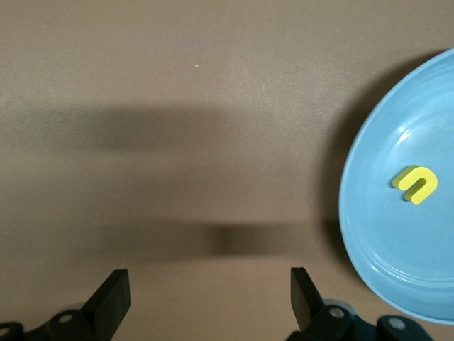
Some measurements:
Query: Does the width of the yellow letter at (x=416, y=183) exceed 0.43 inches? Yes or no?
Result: yes
